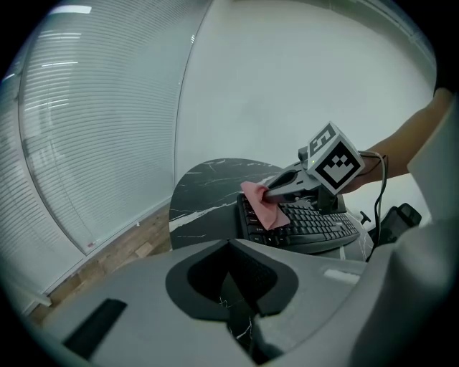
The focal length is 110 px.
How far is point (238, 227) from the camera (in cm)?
19.6
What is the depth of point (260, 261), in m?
0.062
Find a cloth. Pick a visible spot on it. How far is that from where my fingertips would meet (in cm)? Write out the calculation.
Where the fingertips would meet: at (236, 233), depth: about 11.0 cm
Cloth: at (270, 216), depth: about 19.6 cm
Ahead = object depth - fingertip depth = 19.6 - 11.0 = 8.6 cm
Right of the fingertips: about 7.0 cm
Down from the fingertips: about 0.9 cm
Straight-line distance = sqrt(ahead^2 + right^2 + down^2) = sqrt(8.6^2 + 7.0^2 + 0.9^2) = 11.1 cm
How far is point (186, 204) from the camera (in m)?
0.216
